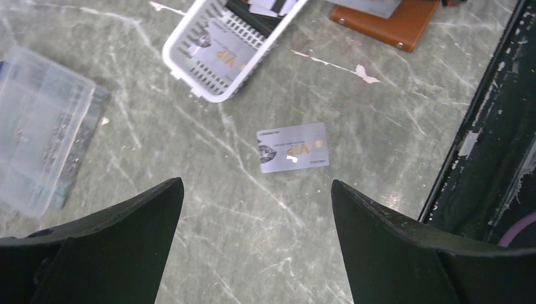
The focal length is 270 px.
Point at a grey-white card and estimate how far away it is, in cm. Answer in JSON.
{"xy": [292, 145], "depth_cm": 34.3}
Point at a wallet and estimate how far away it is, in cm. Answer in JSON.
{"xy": [397, 31], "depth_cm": 30.8}
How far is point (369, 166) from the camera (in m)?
0.328
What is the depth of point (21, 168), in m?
0.377
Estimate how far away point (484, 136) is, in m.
0.305
